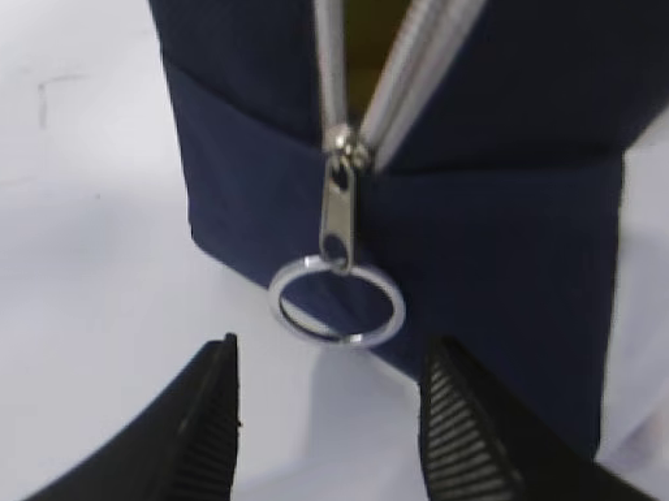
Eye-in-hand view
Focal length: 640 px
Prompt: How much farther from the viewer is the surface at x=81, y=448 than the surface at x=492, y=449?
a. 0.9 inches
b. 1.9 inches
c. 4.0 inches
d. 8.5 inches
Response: c. 4.0 inches

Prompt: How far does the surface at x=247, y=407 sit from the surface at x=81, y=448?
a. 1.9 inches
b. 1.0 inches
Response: a. 1.9 inches

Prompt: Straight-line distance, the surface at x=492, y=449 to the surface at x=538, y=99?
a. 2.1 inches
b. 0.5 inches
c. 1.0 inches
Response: a. 2.1 inches

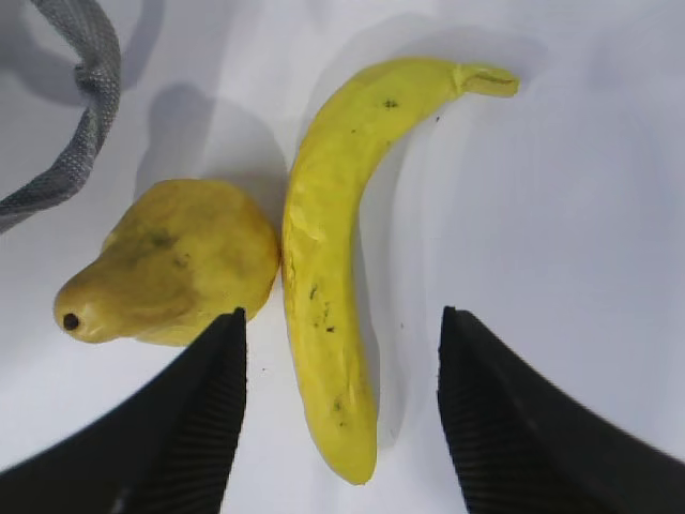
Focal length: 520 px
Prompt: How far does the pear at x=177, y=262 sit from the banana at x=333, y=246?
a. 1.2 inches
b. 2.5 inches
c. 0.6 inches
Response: b. 2.5 inches

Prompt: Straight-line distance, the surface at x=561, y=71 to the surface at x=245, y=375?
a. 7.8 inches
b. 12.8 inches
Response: a. 7.8 inches

